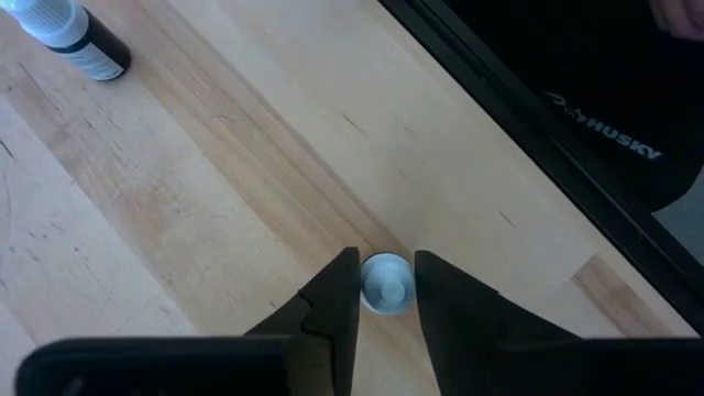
the small white ball located at (384, 283) depth (from camera) = 10 centimeters
the point at (619, 277) z distance from camera = 14 centimeters
depth of the point at (77, 72) = 14 centimeters
viewer distance to the point at (592, 285) = 14 centimeters
the point at (378, 62) depth estimate = 15 centimeters
the point at (64, 262) distance from viewpoint = 13 centimeters
est. distance the point at (619, 277) to the small white ball located at (384, 283) = 10 centimeters
